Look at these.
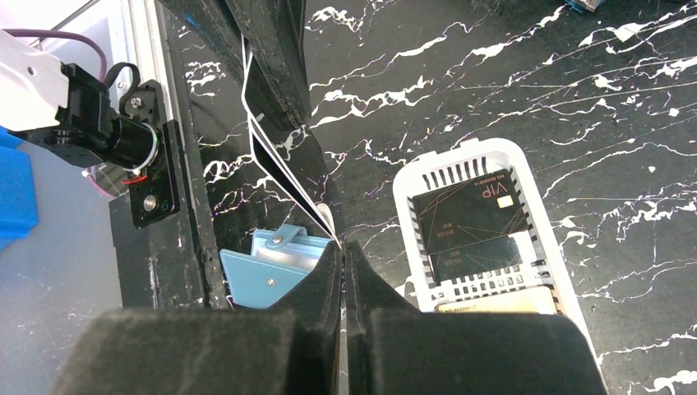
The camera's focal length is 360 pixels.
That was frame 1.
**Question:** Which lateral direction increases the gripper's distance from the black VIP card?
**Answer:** left

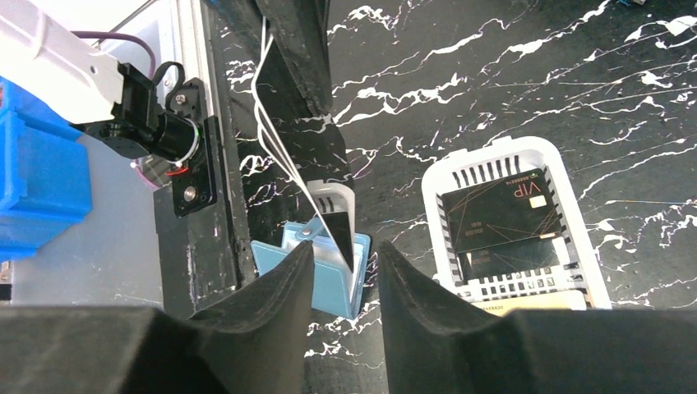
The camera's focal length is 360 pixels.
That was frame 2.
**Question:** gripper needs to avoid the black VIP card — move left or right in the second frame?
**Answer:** left

